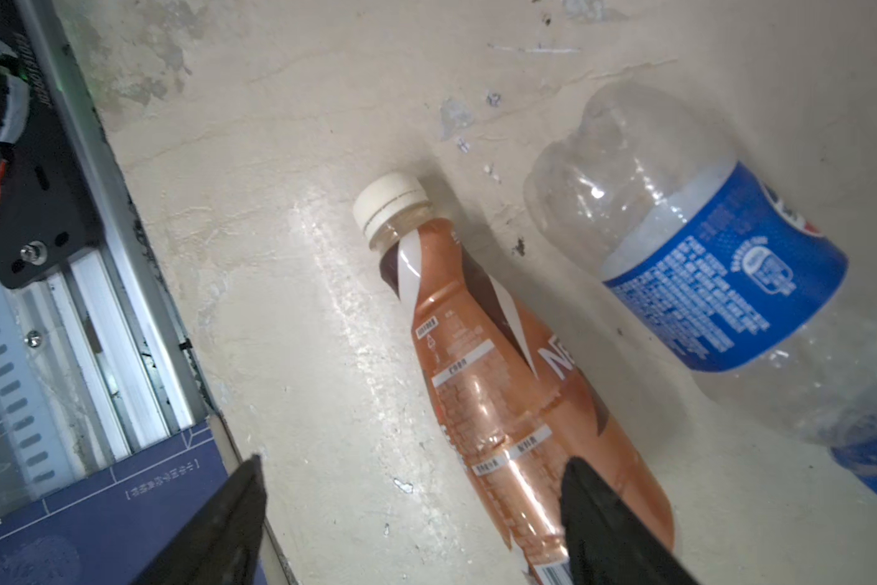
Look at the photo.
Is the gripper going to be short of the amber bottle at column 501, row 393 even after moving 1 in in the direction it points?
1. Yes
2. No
1.
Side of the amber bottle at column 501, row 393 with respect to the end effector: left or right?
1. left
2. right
2.
